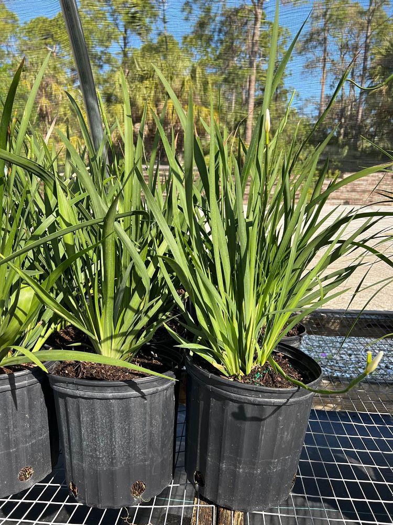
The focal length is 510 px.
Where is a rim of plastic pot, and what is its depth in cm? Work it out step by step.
Pixel: (258, 388)
Endpoints: (188, 371), (321, 373)
Apparent size = √((321 − 188)² + (373 − 371)²) = 133 px
Actual size ≈ 24.0 cm
Distance = focal length × actual size / apparent size = 510 × 24.0 / 133 = 92.0 cm
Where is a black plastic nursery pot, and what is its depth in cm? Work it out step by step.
Pixel: (245, 436)
Endpoints: (218, 503), (283, 344)
Apparent size = √((283 − 218)² + (503 − 344)²) = 172 px
Actual size ≈ 31.3 cm
Distance = focal length × actual size / apparent size = 510 × 31.3 / 172 = 92.8 cm
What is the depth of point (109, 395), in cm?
91.2
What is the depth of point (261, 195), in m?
0.943
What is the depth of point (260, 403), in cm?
88.3
